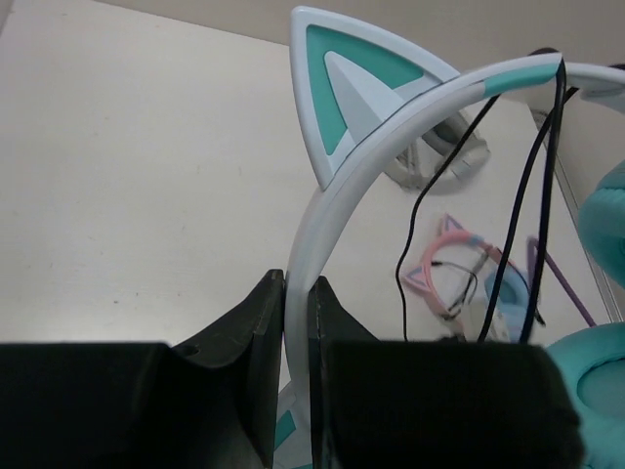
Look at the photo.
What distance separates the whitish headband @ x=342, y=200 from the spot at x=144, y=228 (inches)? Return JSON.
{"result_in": 18.6}

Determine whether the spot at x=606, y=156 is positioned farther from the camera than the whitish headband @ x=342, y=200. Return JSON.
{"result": true}

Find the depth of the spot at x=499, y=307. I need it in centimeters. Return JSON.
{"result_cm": 59.0}

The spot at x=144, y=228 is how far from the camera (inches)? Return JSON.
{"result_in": 20.7}

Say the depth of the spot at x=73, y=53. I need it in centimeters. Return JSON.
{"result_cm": 60.1}

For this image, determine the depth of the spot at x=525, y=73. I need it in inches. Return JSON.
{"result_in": 4.5}

